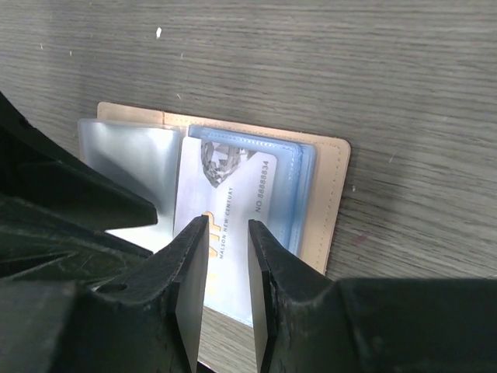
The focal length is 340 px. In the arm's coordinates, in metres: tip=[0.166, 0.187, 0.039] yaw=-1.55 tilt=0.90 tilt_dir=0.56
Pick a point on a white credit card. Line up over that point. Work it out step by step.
White credit card: pixel (226, 172)
Going straight down, the gripper lands at: (244, 218)
Offset right in the picture ≈ -0.010 m
Offset up in the picture ≈ 0.021 m
Picture right, in the arm's axes = (cos(yaw), sin(yaw)) = (cos(-1.55), sin(-1.55)) = (0.021, -1.000)
Picture up, in the arm's axes = (-sin(yaw), cos(yaw)) = (1.000, 0.021)
Move = offset right · picture right + offset up · picture up = -0.010 · (0.021, -1.000) + 0.021 · (1.000, 0.021) = (0.021, 0.010) m
New position = tip + move = (0.166, 0.187) + (0.021, 0.010) = (0.187, 0.197) m
Distance to move = √(0.021² + 0.010²) = 0.023 m
Lined up to begin with (within 0.02 m)? 0.023 ≥ 0.02, so no
